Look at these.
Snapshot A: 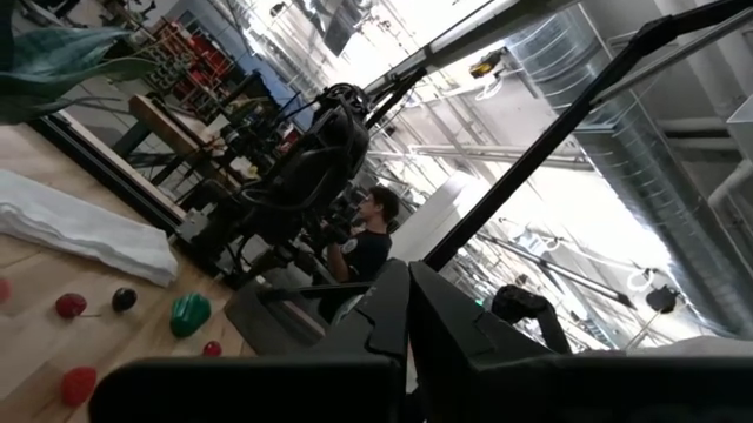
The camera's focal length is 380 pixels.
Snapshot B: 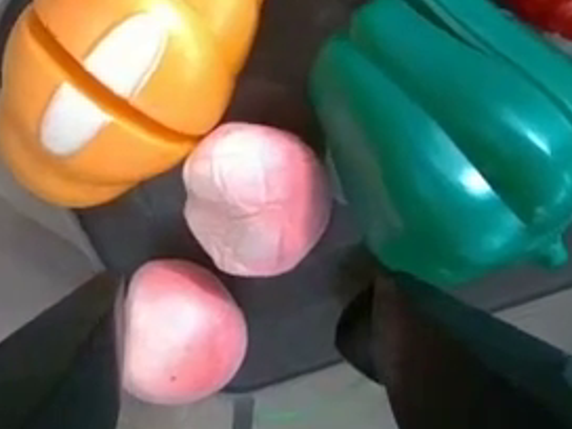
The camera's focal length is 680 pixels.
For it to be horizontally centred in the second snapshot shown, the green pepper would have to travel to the left.
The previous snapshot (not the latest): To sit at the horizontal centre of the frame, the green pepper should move right.
